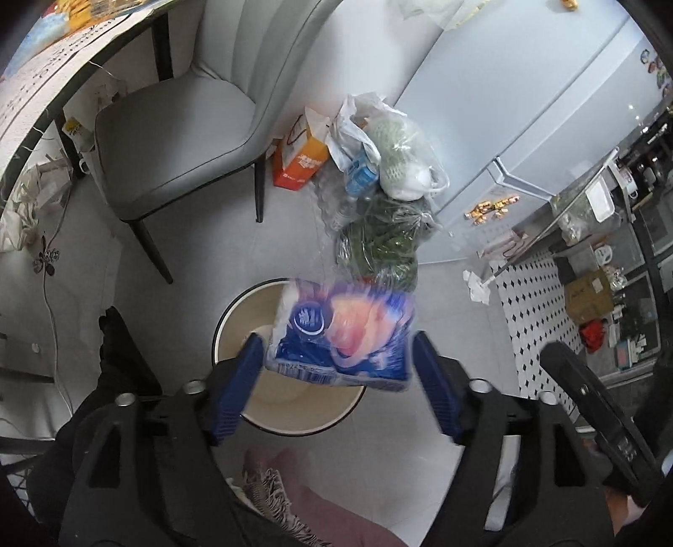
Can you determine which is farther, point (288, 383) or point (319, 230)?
point (319, 230)

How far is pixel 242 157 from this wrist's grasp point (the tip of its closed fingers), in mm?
472

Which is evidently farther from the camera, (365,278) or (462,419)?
(365,278)

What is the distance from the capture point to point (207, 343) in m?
0.684

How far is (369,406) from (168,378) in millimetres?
656

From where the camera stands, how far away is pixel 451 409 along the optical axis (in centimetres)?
7.1

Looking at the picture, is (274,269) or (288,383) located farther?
(274,269)

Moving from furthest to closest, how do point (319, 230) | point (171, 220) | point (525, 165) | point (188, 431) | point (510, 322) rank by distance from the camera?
point (510, 322), point (319, 230), point (171, 220), point (525, 165), point (188, 431)

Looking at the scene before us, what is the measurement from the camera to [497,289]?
122.1 cm

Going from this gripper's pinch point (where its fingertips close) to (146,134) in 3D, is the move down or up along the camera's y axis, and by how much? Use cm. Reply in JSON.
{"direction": "up", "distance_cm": 32.7}

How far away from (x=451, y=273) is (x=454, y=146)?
64.1cm

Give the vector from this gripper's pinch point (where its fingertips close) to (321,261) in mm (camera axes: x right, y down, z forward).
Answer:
(-51, -64, 797)

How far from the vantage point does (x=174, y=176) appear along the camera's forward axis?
0.382 m

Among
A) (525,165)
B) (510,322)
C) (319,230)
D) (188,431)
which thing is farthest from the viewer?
(510,322)

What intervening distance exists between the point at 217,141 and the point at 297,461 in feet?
2.900

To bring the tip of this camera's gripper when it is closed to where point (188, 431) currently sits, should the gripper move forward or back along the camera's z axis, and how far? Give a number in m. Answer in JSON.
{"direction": "back", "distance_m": 0.076}

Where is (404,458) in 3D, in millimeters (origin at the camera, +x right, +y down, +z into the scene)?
(250, 691, 741)

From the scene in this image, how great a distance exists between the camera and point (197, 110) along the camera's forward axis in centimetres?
45.3

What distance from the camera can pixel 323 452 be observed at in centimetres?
67.2

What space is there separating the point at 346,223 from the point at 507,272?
1.091 meters

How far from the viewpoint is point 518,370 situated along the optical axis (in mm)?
1070

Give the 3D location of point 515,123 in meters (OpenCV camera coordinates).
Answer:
(0.437, -0.358, 0.442)

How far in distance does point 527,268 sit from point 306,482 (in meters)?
1.776

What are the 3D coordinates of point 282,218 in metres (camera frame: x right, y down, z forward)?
(-0.199, -0.191, 0.933)

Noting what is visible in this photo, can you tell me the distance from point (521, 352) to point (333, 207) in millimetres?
1266

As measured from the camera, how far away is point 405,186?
26.18 inches

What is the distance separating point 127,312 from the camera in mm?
612
